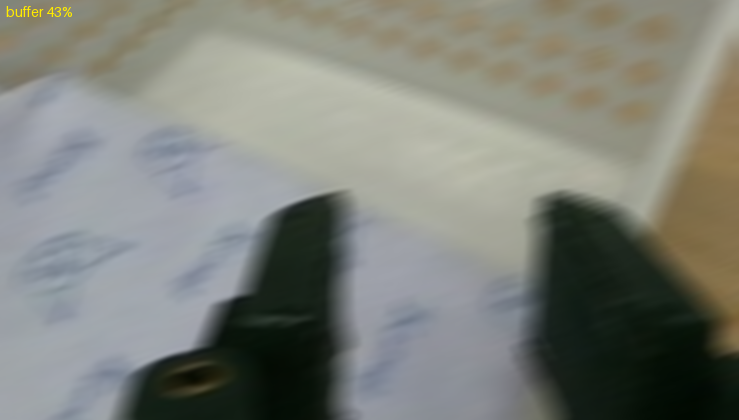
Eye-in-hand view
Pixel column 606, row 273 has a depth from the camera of 8.3cm.
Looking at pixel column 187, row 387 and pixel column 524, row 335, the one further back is pixel column 524, row 335.
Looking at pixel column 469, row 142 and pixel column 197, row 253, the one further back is pixel column 469, row 142.
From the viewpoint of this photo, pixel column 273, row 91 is 28.7cm away.
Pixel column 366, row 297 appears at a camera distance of 19.0cm.
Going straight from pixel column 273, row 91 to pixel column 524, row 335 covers 15.5cm.
